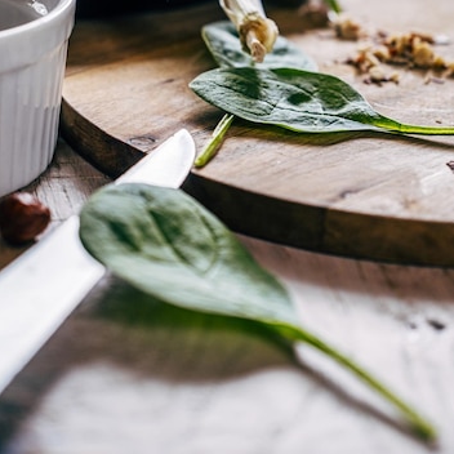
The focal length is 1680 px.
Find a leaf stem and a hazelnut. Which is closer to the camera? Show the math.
Leaf stem: pixel (369, 381), depth ≈ 40.6 cm
Hazelnut: pixel (21, 217), depth ≈ 45.8 cm
Comparison: 40.6 < 45.8
Closer: leaf stem
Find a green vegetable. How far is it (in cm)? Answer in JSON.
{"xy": [201, 268], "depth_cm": 43.0}
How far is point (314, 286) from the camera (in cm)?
45.0
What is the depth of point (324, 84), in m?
0.510
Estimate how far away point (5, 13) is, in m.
0.500
